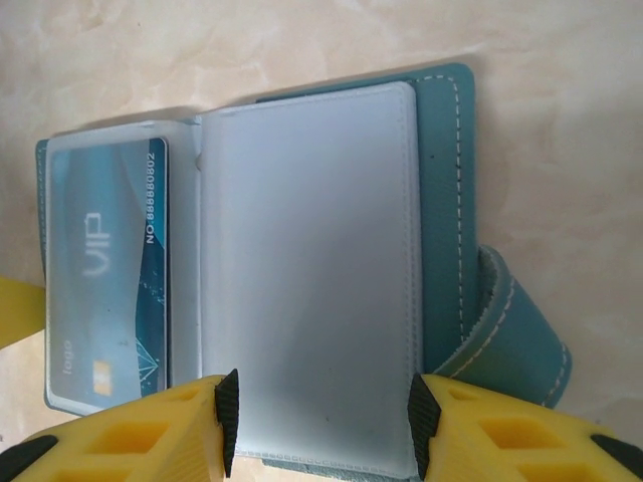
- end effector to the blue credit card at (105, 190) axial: 5 centimetres
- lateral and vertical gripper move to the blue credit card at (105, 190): Left by 7 centimetres and up by 3 centimetres
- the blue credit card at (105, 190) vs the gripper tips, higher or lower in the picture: Higher
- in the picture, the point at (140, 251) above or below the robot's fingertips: Above
